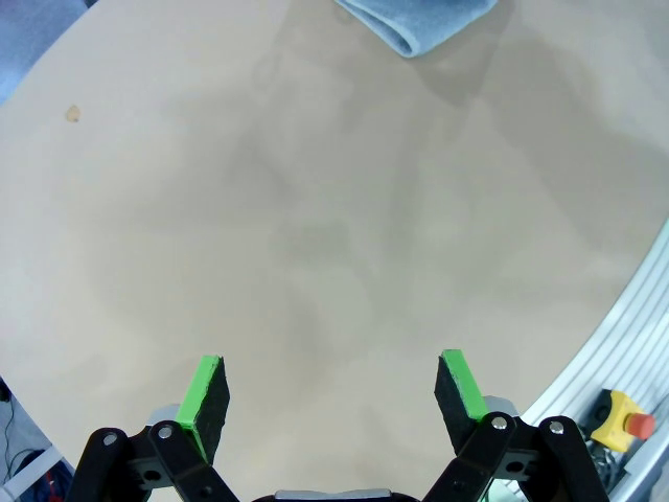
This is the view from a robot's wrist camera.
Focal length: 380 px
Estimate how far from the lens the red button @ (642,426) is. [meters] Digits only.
0.365
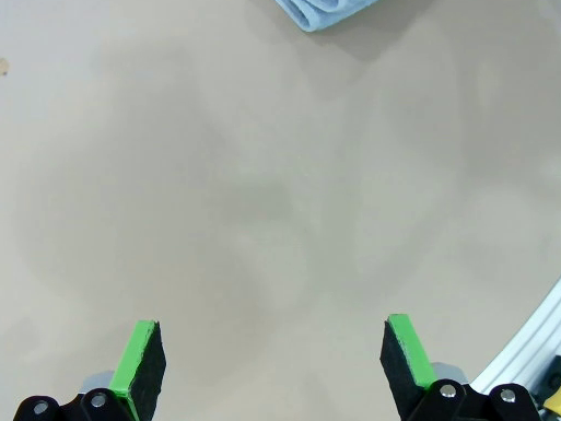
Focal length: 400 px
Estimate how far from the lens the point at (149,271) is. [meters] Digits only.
0.287
